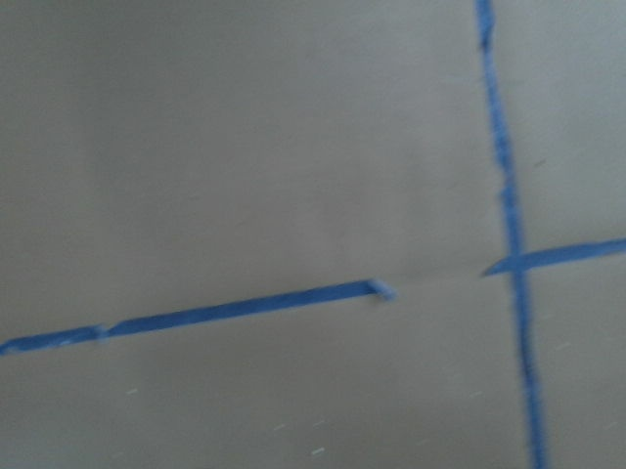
camera range to point (278,178): 28.7 centimeters
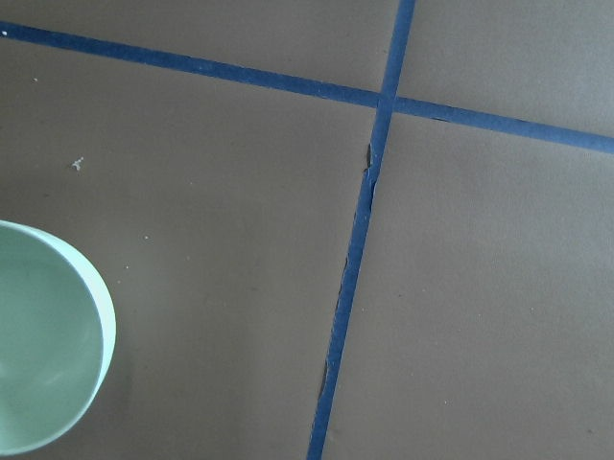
camera range to point (241,215): 29.5 centimeters
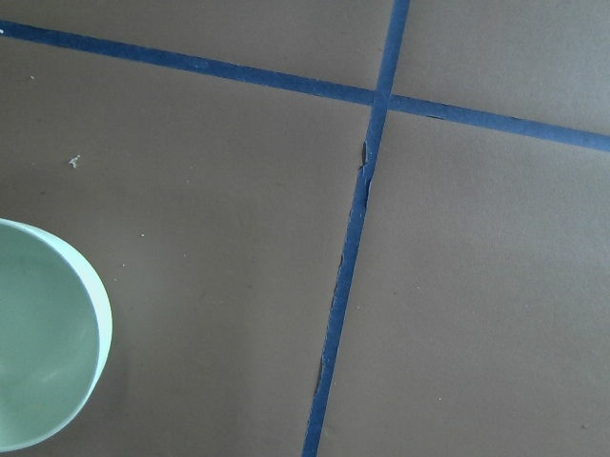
camera range to point (308,278): 29.8 centimeters
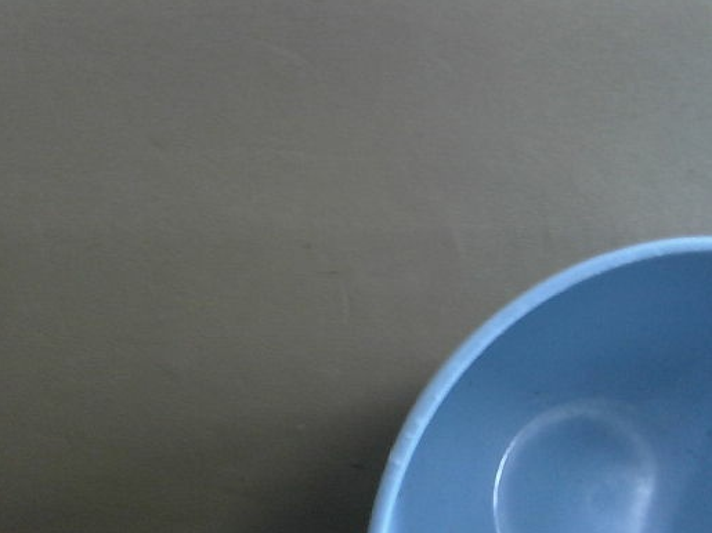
camera range to point (169,254): 17.2 centimeters
